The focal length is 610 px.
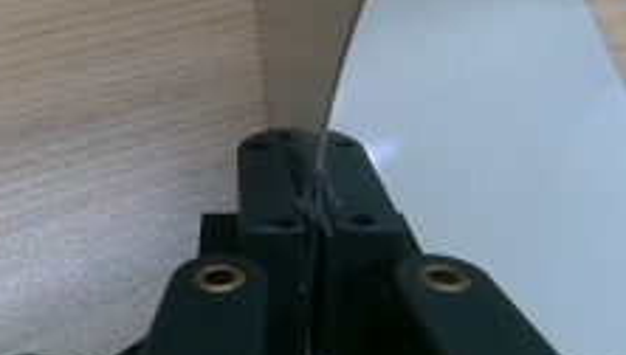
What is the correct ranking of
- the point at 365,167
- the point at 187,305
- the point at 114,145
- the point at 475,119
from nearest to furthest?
1. the point at 187,305
2. the point at 365,167
3. the point at 114,145
4. the point at 475,119

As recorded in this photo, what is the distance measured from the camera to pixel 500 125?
0.14 m

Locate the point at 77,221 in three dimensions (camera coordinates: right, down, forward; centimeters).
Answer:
(-4.2, 0.8, 10.5)

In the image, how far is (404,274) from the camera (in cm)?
7.3

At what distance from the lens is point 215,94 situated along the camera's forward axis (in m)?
0.12

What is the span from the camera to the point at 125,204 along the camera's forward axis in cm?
10.8

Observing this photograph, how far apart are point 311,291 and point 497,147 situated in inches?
2.75

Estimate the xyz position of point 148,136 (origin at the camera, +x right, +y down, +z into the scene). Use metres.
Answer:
(-0.032, -0.008, 0.116)

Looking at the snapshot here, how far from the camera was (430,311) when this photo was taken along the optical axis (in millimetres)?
67

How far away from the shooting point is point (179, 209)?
0.11 meters

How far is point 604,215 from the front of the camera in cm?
13.4

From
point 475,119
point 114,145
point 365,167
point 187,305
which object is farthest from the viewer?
point 475,119

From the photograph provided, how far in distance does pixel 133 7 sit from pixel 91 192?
0.05 m

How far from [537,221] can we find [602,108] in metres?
0.04

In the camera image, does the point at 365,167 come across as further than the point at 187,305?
Yes

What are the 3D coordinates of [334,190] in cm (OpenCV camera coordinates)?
(0.3, 0.2, 8.5)

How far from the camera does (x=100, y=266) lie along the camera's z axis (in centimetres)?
10.2

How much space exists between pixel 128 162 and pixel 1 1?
4.9 cm

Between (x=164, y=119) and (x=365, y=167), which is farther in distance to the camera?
(x=164, y=119)

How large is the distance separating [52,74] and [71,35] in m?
0.01

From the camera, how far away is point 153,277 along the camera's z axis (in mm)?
103

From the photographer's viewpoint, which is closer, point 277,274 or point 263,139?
point 277,274

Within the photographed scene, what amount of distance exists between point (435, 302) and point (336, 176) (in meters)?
0.03
